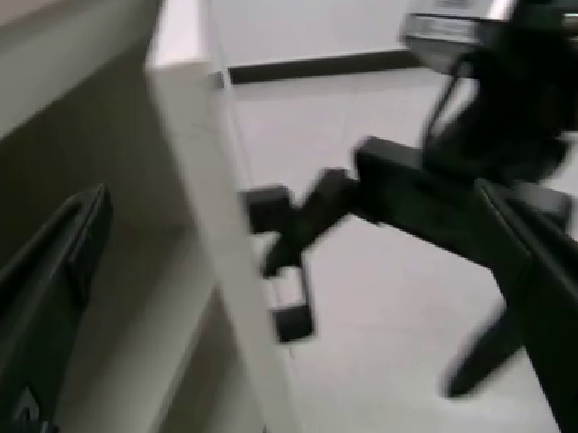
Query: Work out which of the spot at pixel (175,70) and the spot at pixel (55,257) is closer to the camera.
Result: The spot at pixel (55,257).
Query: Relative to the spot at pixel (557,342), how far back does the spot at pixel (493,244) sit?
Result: 2.5 centimeters.
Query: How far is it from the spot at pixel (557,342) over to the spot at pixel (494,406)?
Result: 67.9 centimeters.
